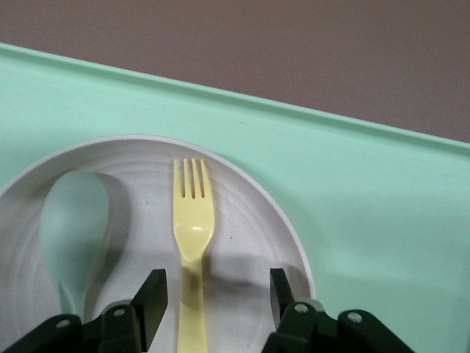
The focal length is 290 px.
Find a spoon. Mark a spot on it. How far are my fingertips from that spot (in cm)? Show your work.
Where the fingertips would meet: at (218, 281), depth ≈ 16.4 cm
Spoon: at (73, 229), depth ≈ 15.0 cm
Forward = object depth − fingertip depth = 15.0 − 16.4 = -1.4 cm
Right of the fingertips ≈ -7.6 cm
Down from the fingertips ≈ -3.3 cm
Straight-line distance = √(forward² + right² + down²) = √((-1.4)² + (-7.6)² + (-3.3)²) = 8.4 cm
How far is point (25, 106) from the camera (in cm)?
17.8
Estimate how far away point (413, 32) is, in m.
0.185
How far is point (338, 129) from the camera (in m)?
0.183
